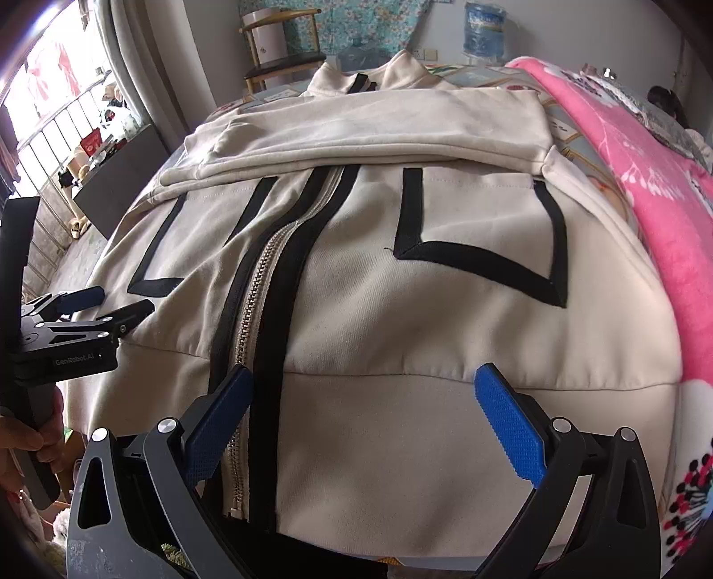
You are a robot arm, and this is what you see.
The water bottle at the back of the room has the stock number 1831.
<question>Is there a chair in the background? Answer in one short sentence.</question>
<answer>Yes, there is a chair at the back of the room.</answer>
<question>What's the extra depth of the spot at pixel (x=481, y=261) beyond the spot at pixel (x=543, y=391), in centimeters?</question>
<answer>2.7 centimetres</answer>
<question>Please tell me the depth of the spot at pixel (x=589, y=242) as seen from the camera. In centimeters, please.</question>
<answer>14.1 centimetres</answer>
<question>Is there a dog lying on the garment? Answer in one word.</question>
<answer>No</answer>
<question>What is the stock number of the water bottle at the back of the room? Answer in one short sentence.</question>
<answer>The water bottle's stock number is 1831.</answer>
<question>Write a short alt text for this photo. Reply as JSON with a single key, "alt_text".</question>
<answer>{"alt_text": "A cream garment with black trim and a long zipper laid out flat in a room, with gripper jaws in the foreground."}</answer>
